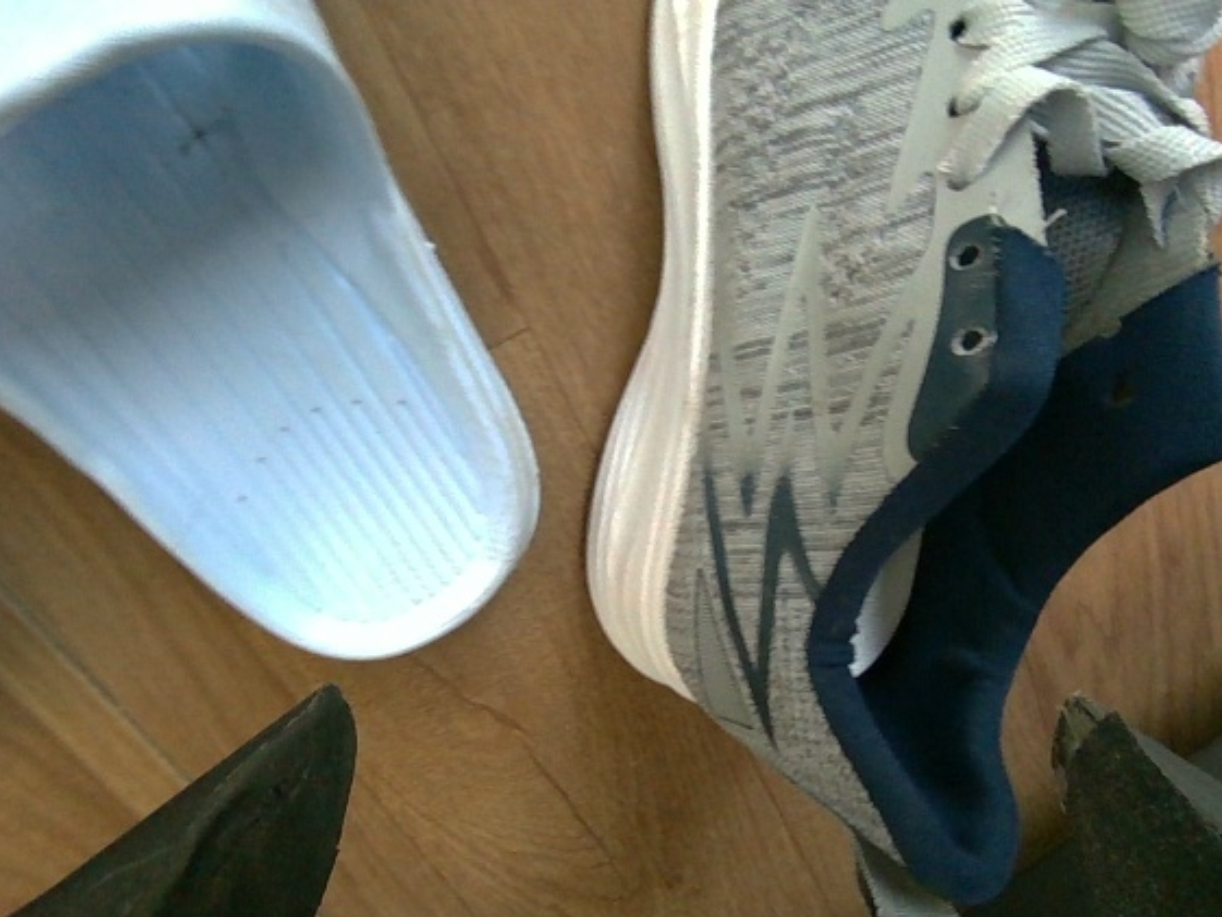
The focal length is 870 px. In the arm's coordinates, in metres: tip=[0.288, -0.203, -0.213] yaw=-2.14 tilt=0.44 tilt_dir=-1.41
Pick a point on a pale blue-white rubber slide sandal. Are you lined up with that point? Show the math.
Pale blue-white rubber slide sandal: pixel (231, 371)
Going straight down, the gripper lands at: (498, 515)
Offset right in the image ~ -0.056 m
Offset up in the image ~ 0.033 m
Image right, in the arm's axes = (cos(yaw), sin(yaw)) = (cos(-2.14), sin(-2.14)) = (-0.539, -0.842)
Image up, in the arm's axes = (-sin(yaw), cos(yaw)) = (0.842, -0.539)
Move = offset right * image right + offset up * image up = -0.056 * (-0.539, -0.842) + 0.033 * (0.842, -0.539) = (0.058, 0.029) m
Goal = tip + move = (0.288, -0.203) + (0.058, 0.029) = (0.346, -0.174) m
Length of the move = sqrt(0.058**2 + 0.029**2) = 0.065 m
Lined up (within 0.02 m)? 0.065 >= 0.02, so no
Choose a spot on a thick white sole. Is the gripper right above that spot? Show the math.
Thick white sole: pixel (652, 480)
Going straight down, the gripper lands at: (498, 515)
Offset right in the image ~ 0.035 m
Offset up in the image ~ 0.009 m
Image right, in the arm's axes = (cos(yaw), sin(yaw)) = (cos(-2.14), sin(-2.14)) = (-0.539, -0.842)
Image up, in the arm's axes = (-sin(yaw), cos(yaw)) = (0.842, -0.539)
Move = offset right * image right + offset up * image up = 0.035 * (-0.539, -0.842) + 0.009 * (0.842, -0.539) = (-0.011, -0.034) m
Goal = tip + move = (0.288, -0.203) + (-0.011, -0.034) = (0.277, -0.237) m
Length of the move = sqrt((-0.011)**2 + (-0.034)**2) = 0.036 m
Lined up (within 0.02 m)? 0.036 >= 0.02, so no
